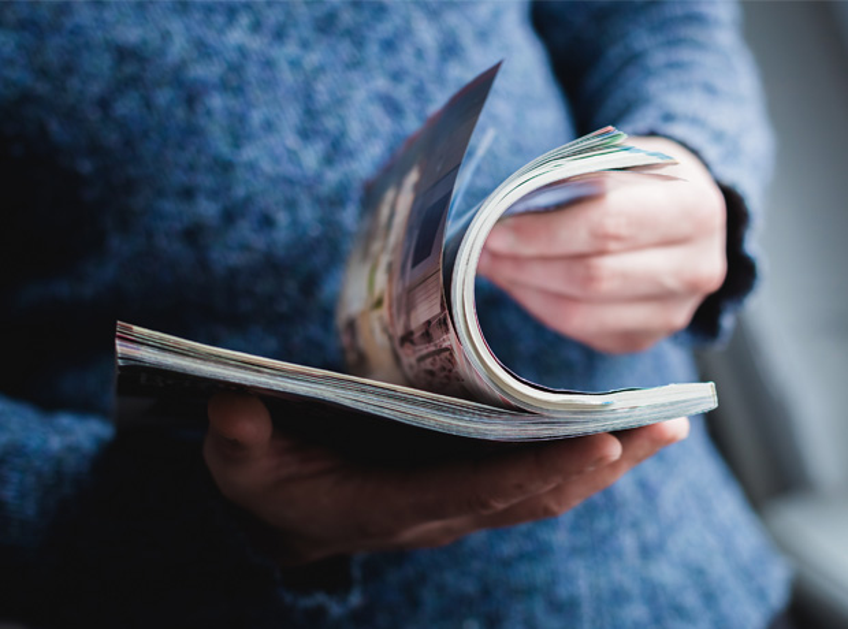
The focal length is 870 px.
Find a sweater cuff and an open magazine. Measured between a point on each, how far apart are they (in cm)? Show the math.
Sweater cuff: pixel (733, 283), depth ≈ 42.8 cm
Open magazine: pixel (424, 305), depth ≈ 30.9 cm
Gap across the image ≈ 15.3 cm
Depth gap = 42.8 − 30.9 = 11.9 cm
Total distance = √(gap across the image² + depth gap²) = √(15.3² + 11.9²) = 19.4 cm
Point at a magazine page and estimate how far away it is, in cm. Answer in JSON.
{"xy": [411, 260], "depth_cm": 32.9}
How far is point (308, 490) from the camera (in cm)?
34.9
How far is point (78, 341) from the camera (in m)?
0.504
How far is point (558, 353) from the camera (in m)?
0.475
